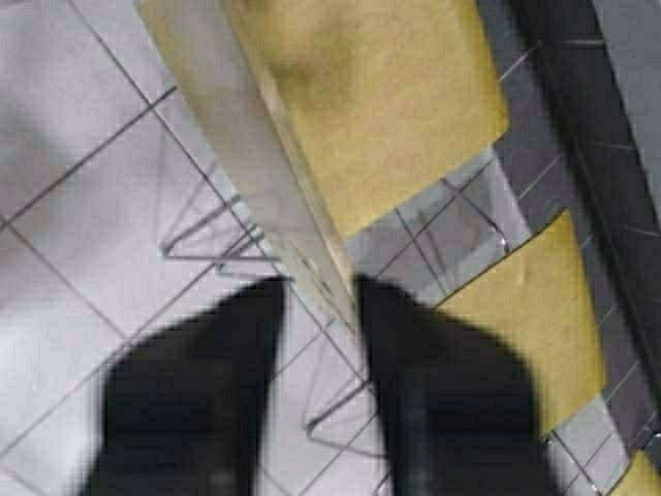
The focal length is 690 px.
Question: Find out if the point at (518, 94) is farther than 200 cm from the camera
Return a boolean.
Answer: false

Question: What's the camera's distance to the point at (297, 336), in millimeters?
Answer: 1320 mm

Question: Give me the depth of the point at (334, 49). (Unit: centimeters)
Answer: 77.6 cm

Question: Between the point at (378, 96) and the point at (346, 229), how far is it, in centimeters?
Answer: 16.6 cm

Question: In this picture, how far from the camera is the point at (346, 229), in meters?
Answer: 0.856 m

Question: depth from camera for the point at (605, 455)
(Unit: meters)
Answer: 2.000 m

